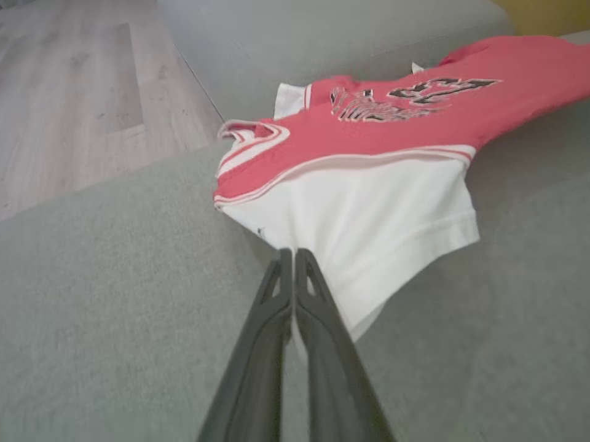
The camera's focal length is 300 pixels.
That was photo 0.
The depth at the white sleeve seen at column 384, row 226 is 14.8 centimetres.
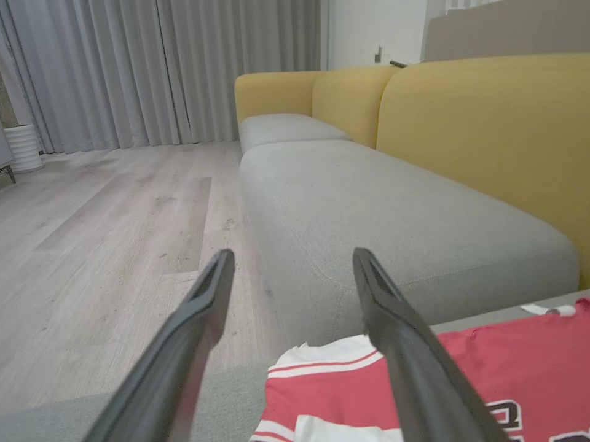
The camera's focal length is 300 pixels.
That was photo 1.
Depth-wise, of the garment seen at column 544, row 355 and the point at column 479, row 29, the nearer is the garment seen at column 544, row 355.
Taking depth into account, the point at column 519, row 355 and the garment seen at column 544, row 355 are 2.4 centimetres apart.
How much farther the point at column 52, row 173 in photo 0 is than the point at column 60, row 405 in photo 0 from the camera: 73.2 centimetres.
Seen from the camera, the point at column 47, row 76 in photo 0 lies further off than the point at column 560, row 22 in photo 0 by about 77.8 centimetres.
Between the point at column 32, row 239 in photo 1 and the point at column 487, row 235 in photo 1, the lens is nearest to the point at column 487, row 235 in photo 1.
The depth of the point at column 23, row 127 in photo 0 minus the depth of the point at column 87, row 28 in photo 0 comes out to -66.9 centimetres.
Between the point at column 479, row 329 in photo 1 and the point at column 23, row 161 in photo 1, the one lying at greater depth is the point at column 23, row 161 in photo 1.
